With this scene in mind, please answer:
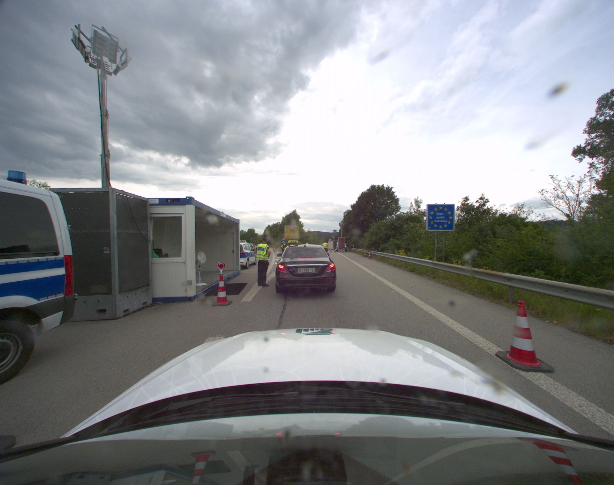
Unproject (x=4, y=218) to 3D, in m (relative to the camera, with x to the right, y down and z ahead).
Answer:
(-3.73, -0.27, 2.79)

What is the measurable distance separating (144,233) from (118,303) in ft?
5.94

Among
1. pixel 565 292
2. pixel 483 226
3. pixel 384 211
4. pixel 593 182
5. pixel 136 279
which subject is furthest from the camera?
pixel 384 211

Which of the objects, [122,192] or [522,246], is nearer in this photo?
[122,192]

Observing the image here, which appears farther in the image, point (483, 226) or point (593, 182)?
point (483, 226)

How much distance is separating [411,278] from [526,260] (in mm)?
3705

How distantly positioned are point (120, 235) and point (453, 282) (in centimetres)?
1005

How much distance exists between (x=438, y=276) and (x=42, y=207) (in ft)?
37.2

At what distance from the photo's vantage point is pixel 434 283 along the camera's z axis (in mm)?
8465

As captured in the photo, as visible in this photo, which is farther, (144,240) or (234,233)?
(234,233)

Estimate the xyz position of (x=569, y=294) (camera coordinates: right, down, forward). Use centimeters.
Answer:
(478, 98, 425)

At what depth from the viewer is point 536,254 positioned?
7.81m

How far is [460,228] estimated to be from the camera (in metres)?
13.6

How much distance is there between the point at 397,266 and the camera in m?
14.7

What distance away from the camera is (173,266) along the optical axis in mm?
6197

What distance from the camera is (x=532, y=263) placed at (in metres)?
7.64

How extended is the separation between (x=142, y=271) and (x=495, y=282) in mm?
9273

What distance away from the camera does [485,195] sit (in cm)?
1298

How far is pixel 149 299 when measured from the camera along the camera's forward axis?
19.4 ft

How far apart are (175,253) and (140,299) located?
4807 mm

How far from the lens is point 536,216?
12.4 metres

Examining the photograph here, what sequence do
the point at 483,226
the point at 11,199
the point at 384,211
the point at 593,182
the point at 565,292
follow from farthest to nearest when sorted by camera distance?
the point at 384,211
the point at 483,226
the point at 593,182
the point at 565,292
the point at 11,199

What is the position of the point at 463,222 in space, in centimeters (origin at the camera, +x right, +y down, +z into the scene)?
(947, -117, 1426)
